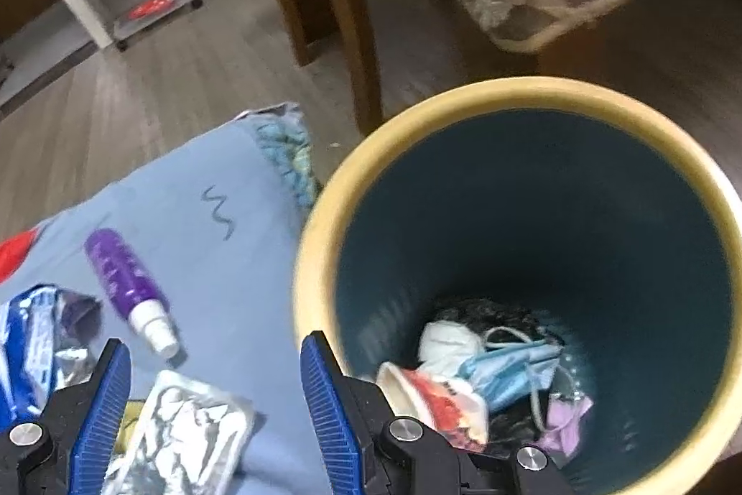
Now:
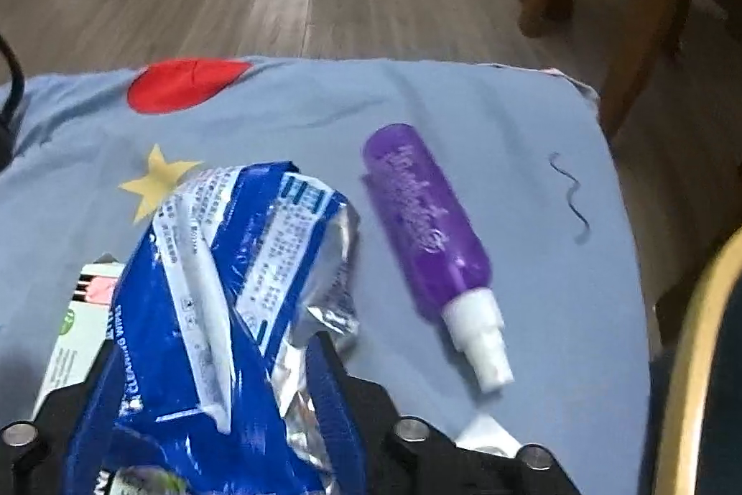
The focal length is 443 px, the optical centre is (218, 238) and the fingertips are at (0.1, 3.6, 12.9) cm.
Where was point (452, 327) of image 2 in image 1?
[137, 330]
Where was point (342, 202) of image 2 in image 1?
[59, 292]
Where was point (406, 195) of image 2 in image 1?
[100, 271]
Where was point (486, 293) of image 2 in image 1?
[147, 302]
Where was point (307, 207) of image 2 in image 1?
[46, 303]
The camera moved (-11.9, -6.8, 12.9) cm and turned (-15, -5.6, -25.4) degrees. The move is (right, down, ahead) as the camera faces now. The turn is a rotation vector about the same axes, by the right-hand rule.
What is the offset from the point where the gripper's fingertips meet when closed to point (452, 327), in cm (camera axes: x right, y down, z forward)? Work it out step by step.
Match in image 1: (137, 330)
Lens distortion: too large to triangulate
Depth ~ 15.1 cm
Right of the camera ~ 9.0 cm
Down from the camera ~ 3.4 cm
From the fingertips = (right, down, depth) - fingertips = (9.0, 3.4, 15.1) - (0.1, 3.6, 12.9) = (8.9, -0.2, 2.2) cm
Between the fingers? no
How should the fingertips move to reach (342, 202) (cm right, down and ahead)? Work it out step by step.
Match in image 1: (59, 292)
Lens distortion: too large to triangulate
Depth ~ 16.7 cm
Right of the camera = (x - centre x) * depth / focal length = (342 - 218) * 16.7 / 443 = 4.7 cm
Down from the camera = (y - centre y) * depth / focal length = (202 - 238) * 16.7 / 443 = -1.4 cm
From the fingertips = (right, down, depth) - fingertips = (4.7, -1.4, 16.7) - (0.1, 3.6, 12.9) = (4.6, -5.0, 3.8) cm
Between the fingers? no
